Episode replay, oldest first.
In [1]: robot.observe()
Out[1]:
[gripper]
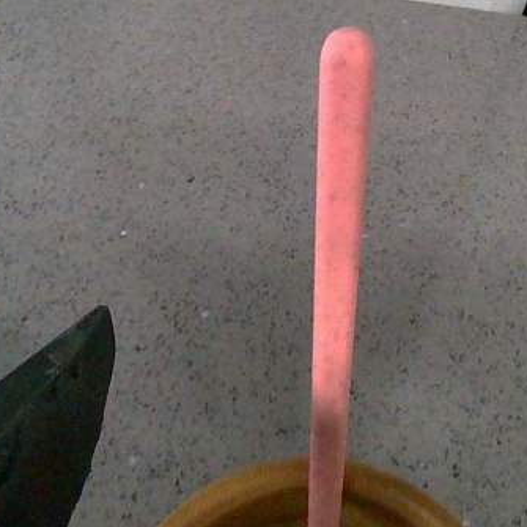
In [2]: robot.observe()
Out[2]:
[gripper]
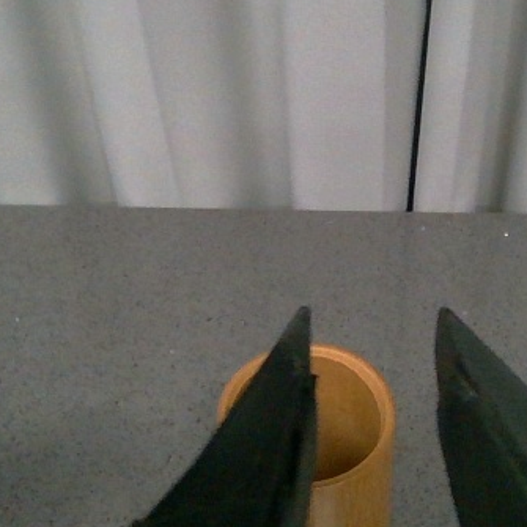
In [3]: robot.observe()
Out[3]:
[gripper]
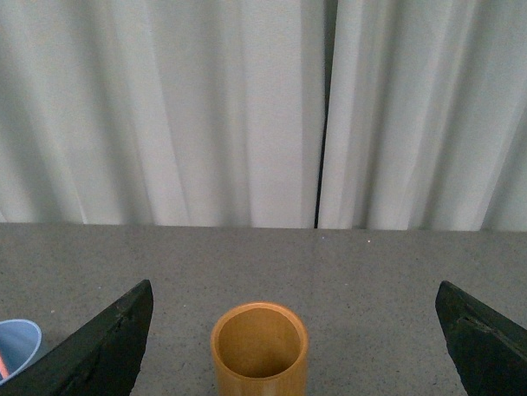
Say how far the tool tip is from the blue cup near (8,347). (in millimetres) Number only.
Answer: 363
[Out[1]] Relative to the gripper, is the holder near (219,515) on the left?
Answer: yes
